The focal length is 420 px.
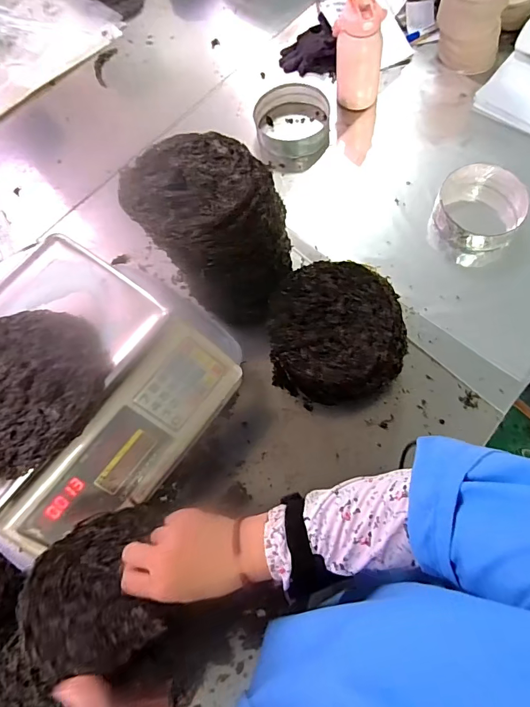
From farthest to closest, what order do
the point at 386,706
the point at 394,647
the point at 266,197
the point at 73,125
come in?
1. the point at 73,125
2. the point at 266,197
3. the point at 394,647
4. the point at 386,706

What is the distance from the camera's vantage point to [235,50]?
3.920ft

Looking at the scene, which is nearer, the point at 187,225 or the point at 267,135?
the point at 187,225

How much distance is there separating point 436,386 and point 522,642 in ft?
2.048

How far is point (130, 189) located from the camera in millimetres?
645

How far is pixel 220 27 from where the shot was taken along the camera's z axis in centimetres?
123.4

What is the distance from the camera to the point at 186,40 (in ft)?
3.958

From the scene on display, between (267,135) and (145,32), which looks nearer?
(267,135)

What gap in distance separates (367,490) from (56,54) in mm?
1414

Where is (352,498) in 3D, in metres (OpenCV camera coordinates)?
(0.079, 0.128, 0.372)

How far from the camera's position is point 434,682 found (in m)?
0.202

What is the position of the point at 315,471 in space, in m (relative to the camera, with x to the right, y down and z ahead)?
(0.095, 0.214, 0.765)

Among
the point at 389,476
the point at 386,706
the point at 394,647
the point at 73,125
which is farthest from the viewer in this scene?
the point at 73,125

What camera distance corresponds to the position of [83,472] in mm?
567

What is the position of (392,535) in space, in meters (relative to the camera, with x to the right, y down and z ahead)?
(0.106, 0.148, 0.338)

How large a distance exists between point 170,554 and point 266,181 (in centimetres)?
53.5

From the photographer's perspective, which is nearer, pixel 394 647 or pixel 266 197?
pixel 394 647

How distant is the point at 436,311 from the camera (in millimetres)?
829

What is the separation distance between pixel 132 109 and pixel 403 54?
75.2 cm

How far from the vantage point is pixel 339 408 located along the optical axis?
795mm

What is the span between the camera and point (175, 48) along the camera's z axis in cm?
119.6

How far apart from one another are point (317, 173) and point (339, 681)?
98.4cm

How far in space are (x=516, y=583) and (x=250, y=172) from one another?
60.2 centimetres
